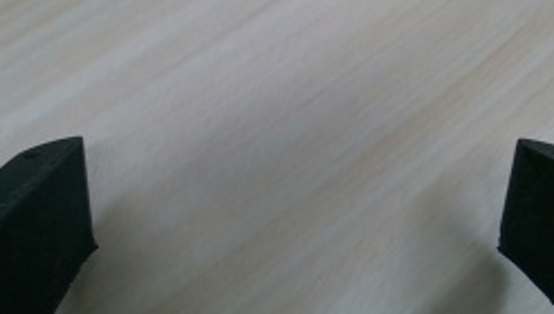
Q1. Taking 6 cm as the threshold, is the spot at column 220, row 259 beyond it from the camera? Return a boolean.
A1. True

Q2. Estimate the distance between the camera and the spot at column 153, row 220. (Unit: cm)
A2. Approximately 10.5 cm

Q3. What's the z-distance of the spot at column 472, row 171 from the camera (cm)?
A3. Approximately 11.5 cm

